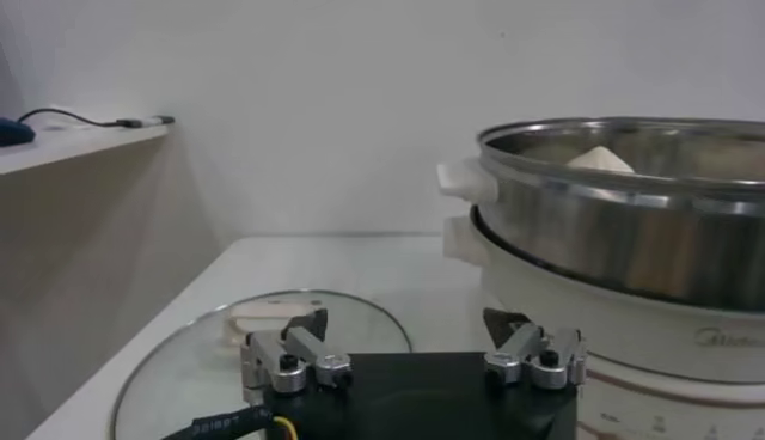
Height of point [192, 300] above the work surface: 0.000 meters.
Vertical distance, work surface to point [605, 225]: 0.193 meters.
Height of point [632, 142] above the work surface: 0.203 meters.
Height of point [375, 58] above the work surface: 0.300 meters.
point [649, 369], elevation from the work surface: 0.096 meters.
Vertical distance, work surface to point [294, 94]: 0.251 meters.
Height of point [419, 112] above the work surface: 0.217 meters.
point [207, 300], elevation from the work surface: 0.000 meters.
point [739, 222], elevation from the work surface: 0.205 meters.
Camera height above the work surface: 0.285 meters.
